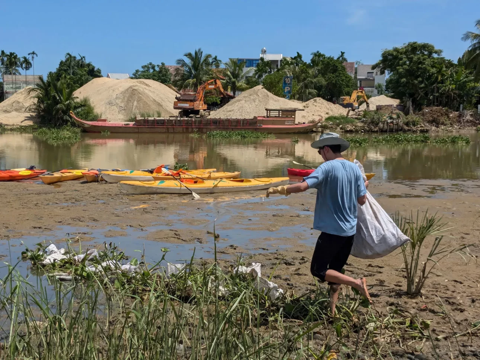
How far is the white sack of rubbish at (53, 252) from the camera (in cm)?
589.5
